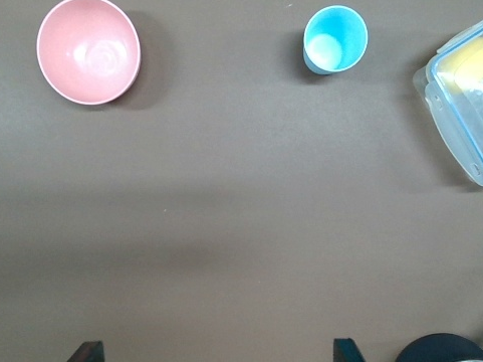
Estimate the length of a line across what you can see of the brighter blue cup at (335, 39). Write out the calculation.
Physical size: about 8.5 cm
Edge pixels: (335, 5), (335, 71)
Size in pixels = 71 - 5 = 66 px
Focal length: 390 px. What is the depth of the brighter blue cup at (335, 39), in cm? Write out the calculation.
Depth = focal length * physical size / size in pixels = 390 * 8.5 / 66 = 50.2 cm
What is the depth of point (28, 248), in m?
0.59
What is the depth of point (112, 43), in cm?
53.2
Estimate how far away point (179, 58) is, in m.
0.54
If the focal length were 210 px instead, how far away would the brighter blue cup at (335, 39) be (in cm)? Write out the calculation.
Depth = focal length * physical size / size in pixels = 210 * 8.5 / 66 = 27.0 cm
